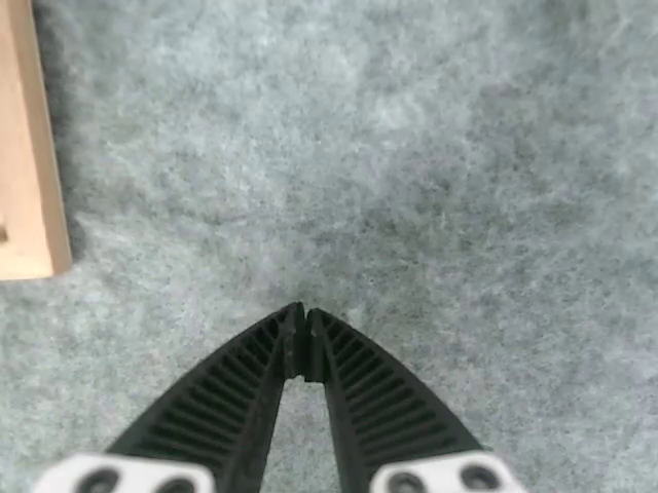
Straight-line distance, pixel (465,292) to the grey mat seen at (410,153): 41 mm.
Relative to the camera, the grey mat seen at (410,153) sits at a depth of 122 mm.
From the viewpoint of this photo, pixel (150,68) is 117 mm away.
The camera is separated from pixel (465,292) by 130 mm.
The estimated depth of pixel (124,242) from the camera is 125 mm.
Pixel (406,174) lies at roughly 123 mm from the camera.
